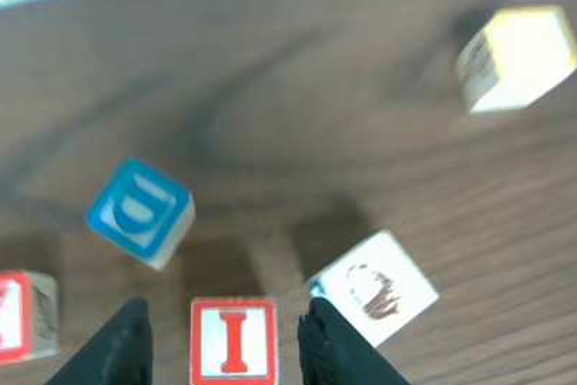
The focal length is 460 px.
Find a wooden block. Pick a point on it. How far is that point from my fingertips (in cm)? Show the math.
Where the fingertips would meet: pixel (217, 325), depth ~ 9.5 cm
Wooden block: pixel (376, 287), depth ~ 16.4 cm
Ahead = object depth - fingertip depth = 16.4 - 9.5 = 6.9 cm
Right of the fingertips ~ 5.6 cm
Down from the fingertips ~ 1.1 cm
Straight-line distance = sqrt(ahead**2 + right**2 + down**2) = sqrt(6.9**2 + 5.6**2 + 1.1**2) = 9.0 cm
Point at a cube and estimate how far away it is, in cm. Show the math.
Location: (141, 211)
Edge pixels: (121, 246), (166, 177)
Span in the image = sqrt((166 - 121)**2 + (246 - 177)**2) = 82 px
Real span ~ 3.0 cm
Depth = focal length * real span / span in the image = 460 * 3.0 / 82 = 16.8 cm
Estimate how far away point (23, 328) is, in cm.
16.0
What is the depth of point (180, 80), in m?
0.225
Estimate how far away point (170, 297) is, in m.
0.192
